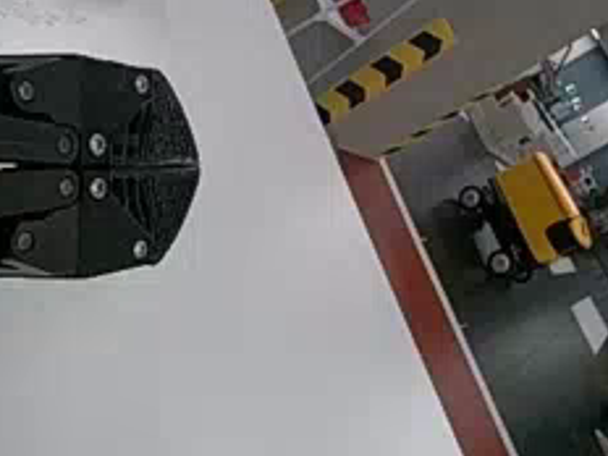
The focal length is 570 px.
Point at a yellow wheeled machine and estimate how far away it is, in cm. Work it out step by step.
Pixel: (533, 224)
Endpoints: (500, 173), (546, 265)
Size in the image = sqrt((546 - 500)^2 + (265 - 173)^2) = 103 px
Physical size: about 72.5 cm
Depth = focal length * physical size / size in the image = 570 * 72.5 / 103 = 401.2 cm
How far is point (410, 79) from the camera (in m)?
2.50
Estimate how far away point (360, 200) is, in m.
2.79
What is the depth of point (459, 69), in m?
2.59
